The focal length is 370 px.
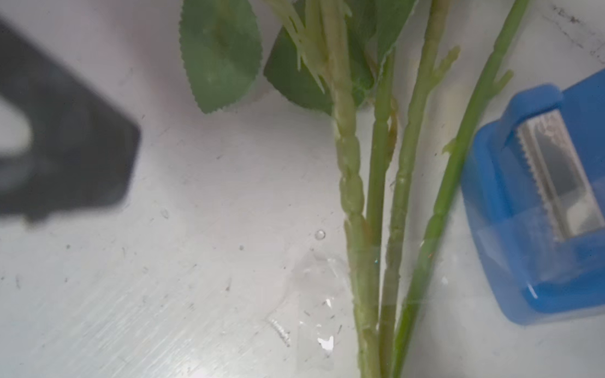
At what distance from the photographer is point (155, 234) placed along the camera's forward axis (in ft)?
0.452

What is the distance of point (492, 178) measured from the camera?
88mm

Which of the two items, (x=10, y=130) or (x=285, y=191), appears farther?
(x=10, y=130)

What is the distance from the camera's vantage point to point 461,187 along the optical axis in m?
0.107

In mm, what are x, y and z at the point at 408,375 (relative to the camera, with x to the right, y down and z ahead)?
(31, 51, 102)

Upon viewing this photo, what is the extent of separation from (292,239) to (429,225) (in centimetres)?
4.5

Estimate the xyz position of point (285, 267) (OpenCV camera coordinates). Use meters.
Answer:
(-0.005, 0.025, 0.121)

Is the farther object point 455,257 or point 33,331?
point 33,331

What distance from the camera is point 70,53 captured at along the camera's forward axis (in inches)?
7.09

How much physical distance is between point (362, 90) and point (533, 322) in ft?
0.251

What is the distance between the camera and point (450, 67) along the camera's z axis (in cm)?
12.9

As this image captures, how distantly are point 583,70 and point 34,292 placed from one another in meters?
0.208

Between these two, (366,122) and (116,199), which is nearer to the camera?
(366,122)

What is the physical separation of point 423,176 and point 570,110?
0.144 feet

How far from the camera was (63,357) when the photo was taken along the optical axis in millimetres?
131

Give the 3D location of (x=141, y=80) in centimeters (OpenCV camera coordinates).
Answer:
(-6.7, -4.2, 16.5)

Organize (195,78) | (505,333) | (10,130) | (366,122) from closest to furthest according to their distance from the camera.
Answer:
(505,333) → (366,122) → (195,78) → (10,130)

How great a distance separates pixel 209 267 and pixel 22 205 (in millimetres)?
87

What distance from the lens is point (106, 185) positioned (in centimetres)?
15.0

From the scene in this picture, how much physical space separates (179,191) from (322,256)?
60mm

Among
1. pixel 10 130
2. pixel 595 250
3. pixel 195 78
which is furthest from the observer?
pixel 10 130

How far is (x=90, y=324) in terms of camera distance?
132 millimetres

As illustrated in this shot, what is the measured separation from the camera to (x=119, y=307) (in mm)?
131
